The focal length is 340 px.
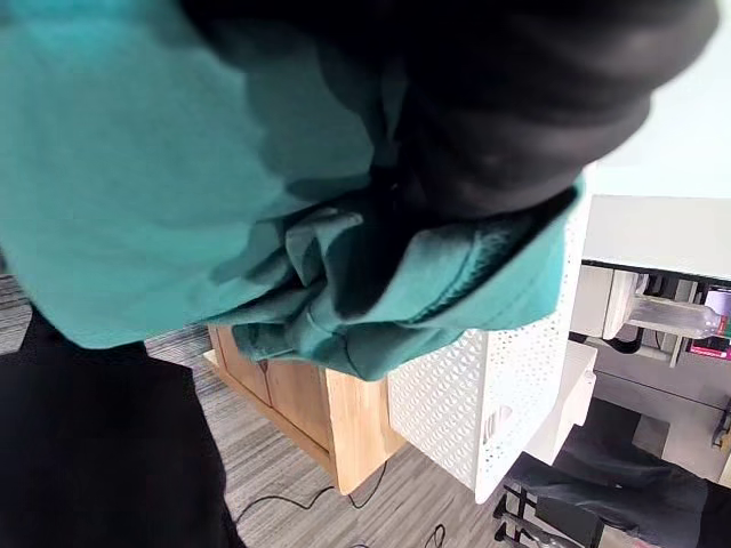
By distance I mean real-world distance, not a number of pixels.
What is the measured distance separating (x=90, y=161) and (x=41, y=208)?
1.8 centimetres

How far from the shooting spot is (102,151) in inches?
2.42

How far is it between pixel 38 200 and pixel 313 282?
0.058 metres

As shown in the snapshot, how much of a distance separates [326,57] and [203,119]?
0.024 meters

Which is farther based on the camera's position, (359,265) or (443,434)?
(443,434)

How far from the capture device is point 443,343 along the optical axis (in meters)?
0.110

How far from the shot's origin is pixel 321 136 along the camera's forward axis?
7.1cm

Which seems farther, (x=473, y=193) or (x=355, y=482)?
(x=355, y=482)

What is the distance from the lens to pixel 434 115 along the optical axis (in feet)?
0.183

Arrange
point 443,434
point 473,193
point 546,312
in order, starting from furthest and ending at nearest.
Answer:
point 443,434
point 546,312
point 473,193

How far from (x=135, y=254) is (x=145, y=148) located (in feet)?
0.079

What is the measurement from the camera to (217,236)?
7.6 cm

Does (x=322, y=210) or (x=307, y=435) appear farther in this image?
(x=307, y=435)

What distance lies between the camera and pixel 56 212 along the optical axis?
68mm

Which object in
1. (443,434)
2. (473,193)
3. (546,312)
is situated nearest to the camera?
(473,193)

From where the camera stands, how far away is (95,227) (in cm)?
6.8

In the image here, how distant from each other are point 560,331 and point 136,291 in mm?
512

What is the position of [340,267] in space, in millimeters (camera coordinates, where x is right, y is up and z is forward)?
(-8, 3, 77)

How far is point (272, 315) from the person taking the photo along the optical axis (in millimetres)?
102

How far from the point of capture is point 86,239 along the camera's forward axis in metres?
0.070

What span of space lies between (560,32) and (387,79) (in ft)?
0.102

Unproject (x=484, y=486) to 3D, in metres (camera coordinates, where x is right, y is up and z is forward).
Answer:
(0.125, -0.233, 0.394)

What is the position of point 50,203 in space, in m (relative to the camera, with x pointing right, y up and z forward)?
(-0.064, 0.016, 0.068)
